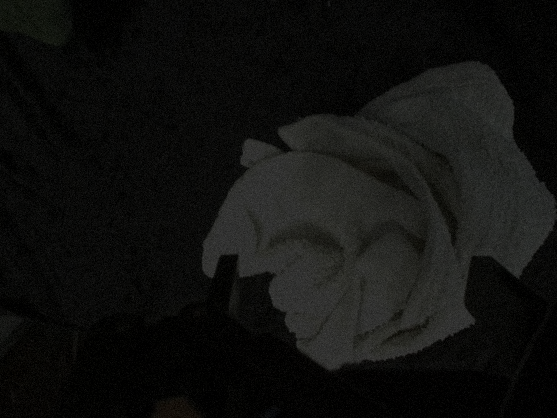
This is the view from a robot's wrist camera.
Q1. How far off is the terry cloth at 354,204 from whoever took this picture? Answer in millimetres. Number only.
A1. 202

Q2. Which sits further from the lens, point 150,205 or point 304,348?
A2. point 150,205

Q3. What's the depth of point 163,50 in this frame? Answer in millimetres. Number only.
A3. 231

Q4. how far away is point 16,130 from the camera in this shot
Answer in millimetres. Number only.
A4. 268

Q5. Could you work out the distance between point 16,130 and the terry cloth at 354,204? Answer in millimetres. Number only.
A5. 217

